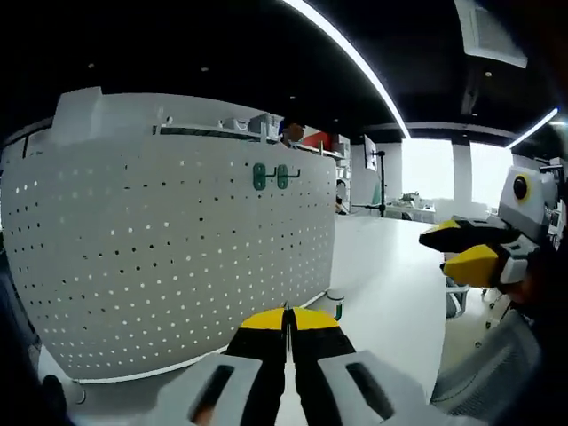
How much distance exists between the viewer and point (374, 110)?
345.5cm

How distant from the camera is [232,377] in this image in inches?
1.73

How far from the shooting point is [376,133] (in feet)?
15.687

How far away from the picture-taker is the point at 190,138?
21.1 cm

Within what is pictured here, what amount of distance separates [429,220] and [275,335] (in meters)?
4.183

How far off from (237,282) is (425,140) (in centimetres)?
608.7

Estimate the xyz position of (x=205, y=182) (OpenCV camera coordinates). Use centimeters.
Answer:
(-11.1, -5.1, 23.8)

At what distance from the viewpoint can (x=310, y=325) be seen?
8.0 cm

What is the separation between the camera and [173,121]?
80.84 inches

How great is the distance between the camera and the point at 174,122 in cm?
206.9

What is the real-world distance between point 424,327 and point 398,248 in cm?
62.6

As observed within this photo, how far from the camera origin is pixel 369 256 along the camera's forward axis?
76.4 cm

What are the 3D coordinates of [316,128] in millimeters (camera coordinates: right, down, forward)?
(801, -2427, 4523)

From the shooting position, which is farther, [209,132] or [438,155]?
[438,155]

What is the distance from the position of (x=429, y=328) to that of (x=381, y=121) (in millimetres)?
5115

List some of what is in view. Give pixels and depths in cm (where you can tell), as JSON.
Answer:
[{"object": "white bench", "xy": [390, 275], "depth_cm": 57.7}, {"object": "hook assembly", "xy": [336, 311]}, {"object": "white pegboard", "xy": [178, 257], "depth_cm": 22.3}]

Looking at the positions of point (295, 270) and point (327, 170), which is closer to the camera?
point (295, 270)

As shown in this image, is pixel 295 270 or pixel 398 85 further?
pixel 398 85
